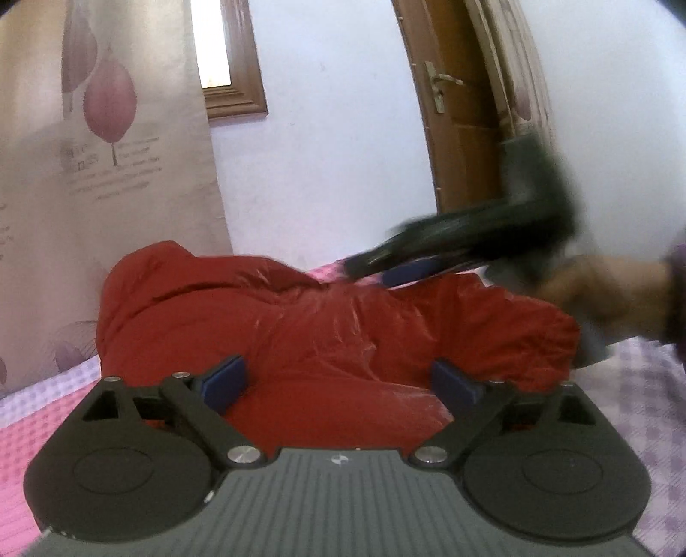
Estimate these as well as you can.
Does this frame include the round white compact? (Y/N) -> N
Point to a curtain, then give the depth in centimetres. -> (x=129, y=180), 38 cm
